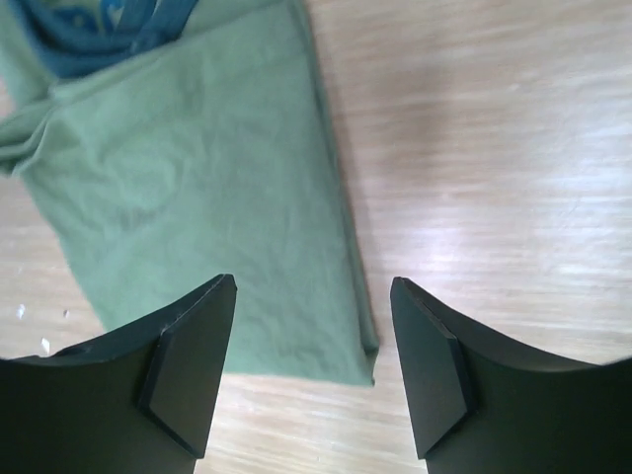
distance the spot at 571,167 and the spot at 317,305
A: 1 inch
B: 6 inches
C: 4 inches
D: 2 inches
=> B
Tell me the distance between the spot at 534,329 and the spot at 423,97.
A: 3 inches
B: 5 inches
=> B
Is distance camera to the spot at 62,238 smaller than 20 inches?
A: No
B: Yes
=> B
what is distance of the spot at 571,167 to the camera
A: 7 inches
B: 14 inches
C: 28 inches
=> A
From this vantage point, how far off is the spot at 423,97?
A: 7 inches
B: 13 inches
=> A
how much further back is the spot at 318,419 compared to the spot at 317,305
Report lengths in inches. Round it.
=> 2 inches
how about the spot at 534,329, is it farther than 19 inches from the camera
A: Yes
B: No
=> B
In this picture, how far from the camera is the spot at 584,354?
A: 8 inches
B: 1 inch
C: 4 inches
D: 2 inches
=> A
